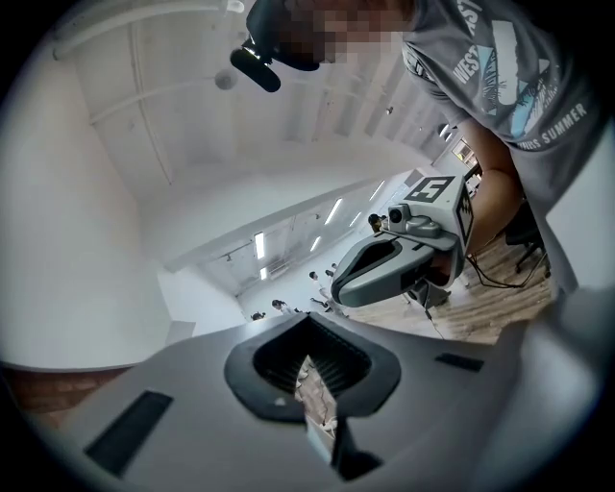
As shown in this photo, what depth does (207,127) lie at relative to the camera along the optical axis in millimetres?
1280

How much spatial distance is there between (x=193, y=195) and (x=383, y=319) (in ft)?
11.83

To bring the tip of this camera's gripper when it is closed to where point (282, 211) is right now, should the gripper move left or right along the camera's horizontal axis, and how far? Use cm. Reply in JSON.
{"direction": "left", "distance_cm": 29.2}

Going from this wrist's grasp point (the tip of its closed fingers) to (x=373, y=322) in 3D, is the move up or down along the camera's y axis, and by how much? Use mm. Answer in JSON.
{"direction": "down", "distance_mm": 1577}

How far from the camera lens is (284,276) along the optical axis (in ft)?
20.39

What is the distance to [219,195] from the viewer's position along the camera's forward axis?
4.747 ft

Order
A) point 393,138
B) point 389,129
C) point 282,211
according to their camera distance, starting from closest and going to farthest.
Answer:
point 282,211 → point 389,129 → point 393,138

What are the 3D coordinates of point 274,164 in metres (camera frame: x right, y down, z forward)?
(-0.488, -1.161, 1.919)

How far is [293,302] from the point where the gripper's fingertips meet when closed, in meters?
6.21

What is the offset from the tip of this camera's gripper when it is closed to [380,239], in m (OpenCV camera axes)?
(0.085, -0.060, 0.067)

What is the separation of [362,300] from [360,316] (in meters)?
3.97

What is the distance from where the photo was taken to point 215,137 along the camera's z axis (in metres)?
1.46

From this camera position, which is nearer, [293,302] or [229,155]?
[229,155]

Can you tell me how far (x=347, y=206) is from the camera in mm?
5151

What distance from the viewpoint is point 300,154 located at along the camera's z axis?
7.227 ft

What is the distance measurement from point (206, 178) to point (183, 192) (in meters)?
0.34

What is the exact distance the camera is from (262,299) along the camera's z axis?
5628 millimetres

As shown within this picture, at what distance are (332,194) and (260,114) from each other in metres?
1.60

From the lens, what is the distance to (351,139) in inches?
122.70

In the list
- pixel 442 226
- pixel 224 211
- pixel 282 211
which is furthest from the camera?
pixel 282 211

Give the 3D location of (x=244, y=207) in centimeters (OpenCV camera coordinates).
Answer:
(-68.4, -40.7, 146.4)

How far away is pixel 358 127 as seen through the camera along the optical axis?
3.08 meters

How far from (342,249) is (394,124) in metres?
5.57

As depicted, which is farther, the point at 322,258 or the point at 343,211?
the point at 322,258

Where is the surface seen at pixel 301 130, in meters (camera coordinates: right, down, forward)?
(-0.125, -2.119, 2.270)

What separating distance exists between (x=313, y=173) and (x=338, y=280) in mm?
2189

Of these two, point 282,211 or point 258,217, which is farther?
point 282,211
